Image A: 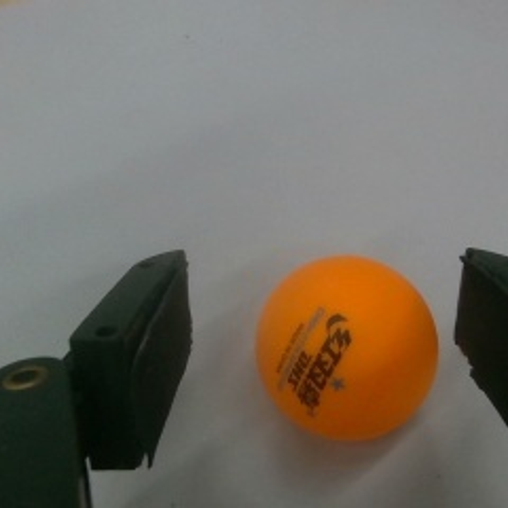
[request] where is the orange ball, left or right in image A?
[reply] Right
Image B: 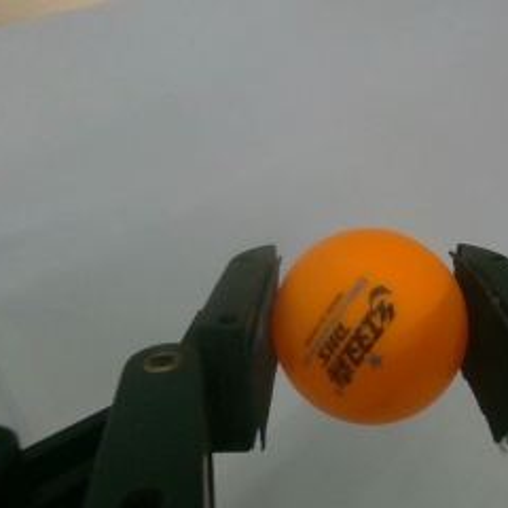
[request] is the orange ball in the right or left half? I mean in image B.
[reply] Right
